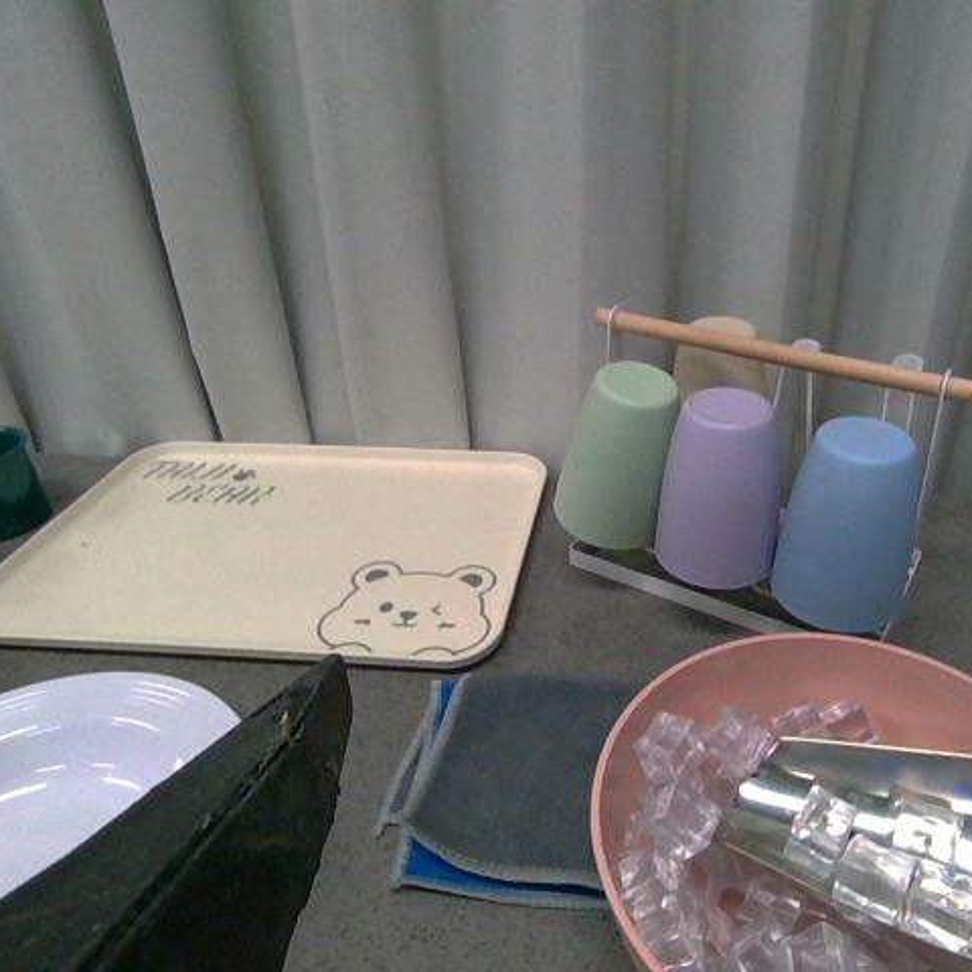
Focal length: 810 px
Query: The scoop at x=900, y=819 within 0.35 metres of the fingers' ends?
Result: Yes.
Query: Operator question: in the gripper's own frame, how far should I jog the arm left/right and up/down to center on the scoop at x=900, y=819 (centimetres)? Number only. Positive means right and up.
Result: (10.8, -19.3)
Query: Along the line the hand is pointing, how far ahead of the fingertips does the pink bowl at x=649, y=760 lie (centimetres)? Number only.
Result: 17.0
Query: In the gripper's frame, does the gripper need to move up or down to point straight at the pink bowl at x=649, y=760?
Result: down
